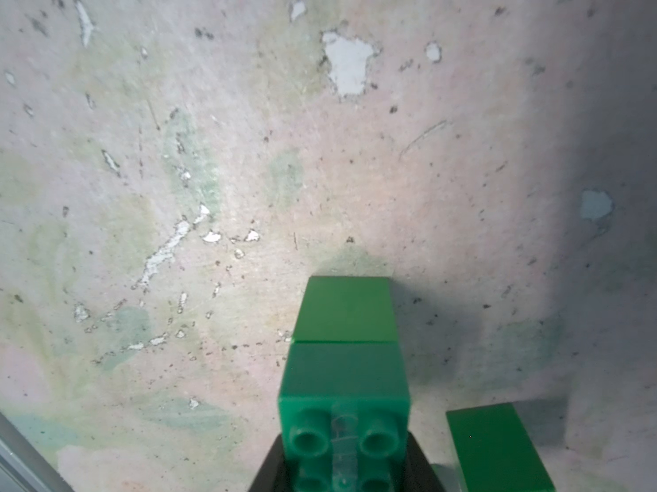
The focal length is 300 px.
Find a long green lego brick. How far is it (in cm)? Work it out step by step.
Location: (508, 487)
Edge pixels: (461, 479), (541, 461)
Size in the image = sqrt((541 - 461)**2 + (479 - 461)**2) = 82 px
Real size ~ 3.3 cm
Distance = focal length * real size / size in the image = 300 * 3.3 / 82 = 12.1 cm
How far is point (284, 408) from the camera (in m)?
0.074
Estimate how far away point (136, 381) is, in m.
0.155
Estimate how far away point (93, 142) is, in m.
0.106
